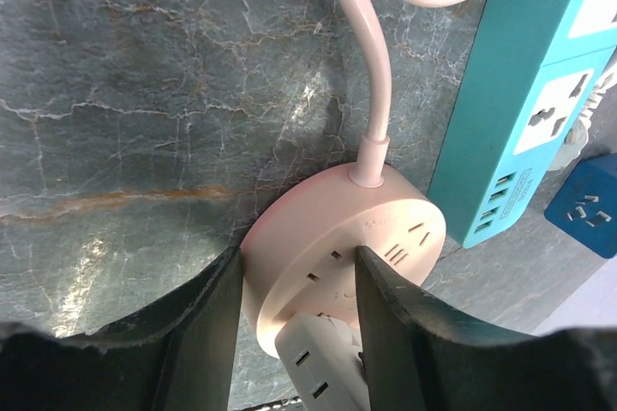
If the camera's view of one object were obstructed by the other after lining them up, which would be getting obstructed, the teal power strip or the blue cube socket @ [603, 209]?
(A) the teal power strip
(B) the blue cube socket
B
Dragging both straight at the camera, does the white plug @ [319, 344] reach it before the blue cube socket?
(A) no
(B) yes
B
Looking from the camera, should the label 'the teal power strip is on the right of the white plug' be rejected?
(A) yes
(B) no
B
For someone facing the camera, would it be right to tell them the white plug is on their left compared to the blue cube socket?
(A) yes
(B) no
B
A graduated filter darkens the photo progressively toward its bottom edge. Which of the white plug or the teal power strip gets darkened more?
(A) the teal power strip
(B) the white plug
B
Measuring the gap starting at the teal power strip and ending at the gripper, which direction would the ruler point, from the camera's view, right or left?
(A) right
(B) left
B
